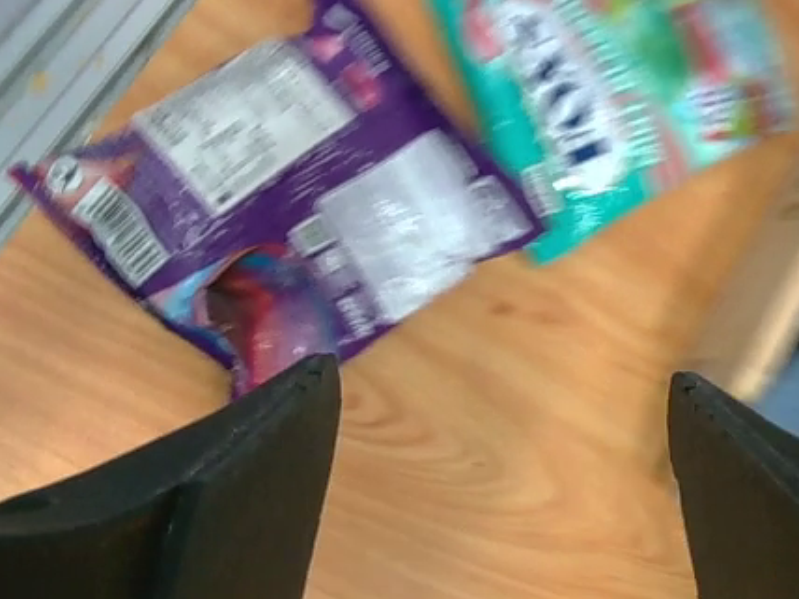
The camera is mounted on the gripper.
If the teal packet at x=615, y=56 were shoved straight toward the purple packet at x=279, y=206, which way would it slide in the camera's view, left or right? left
Counting objects from the left edge of the photo, would the teal packet at x=615, y=56 be counted before the purple packet at x=279, y=206? no
A card covers exactly one half of the image, left or right. Which half must it be if the metal frame rail at x=66, y=40 is showing? right
Of two statements, 'the metal frame rail at x=66, y=40 is left of the centre' and 'the metal frame rail at x=66, y=40 is right of the centre', which is false, the first or the second? the second
If you pan a magnifier downward starting at the photo's top edge, which of the purple packet at x=279, y=206 or the teal packet at x=615, y=56 does it pass over first? the teal packet
